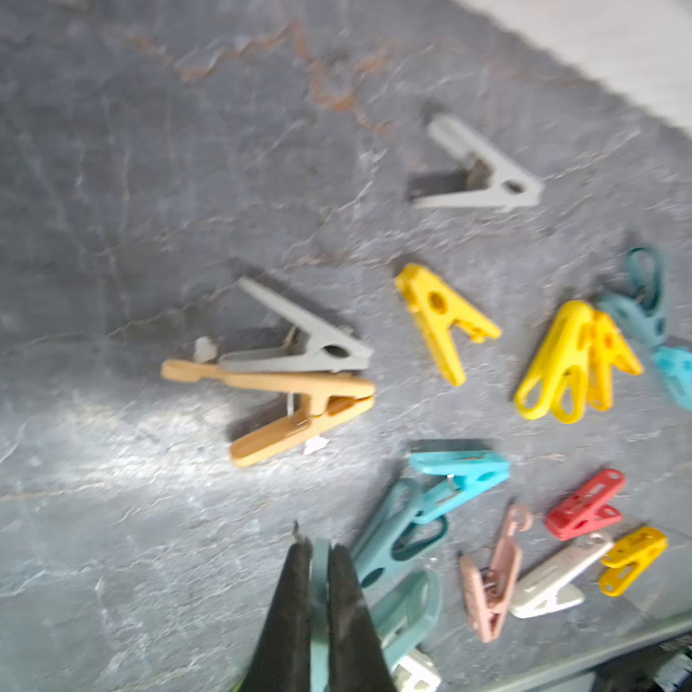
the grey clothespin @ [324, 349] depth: 14.3 cm
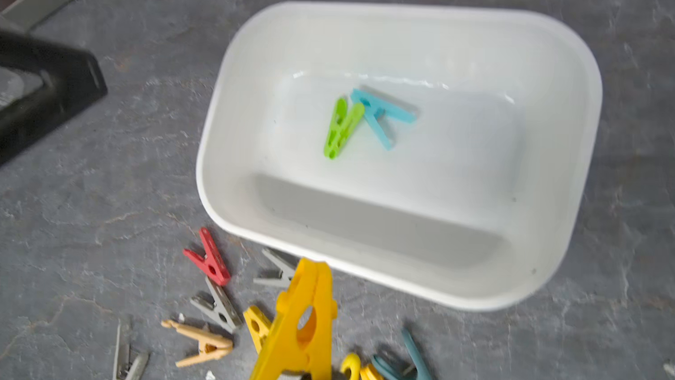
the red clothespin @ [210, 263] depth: 28.5 cm
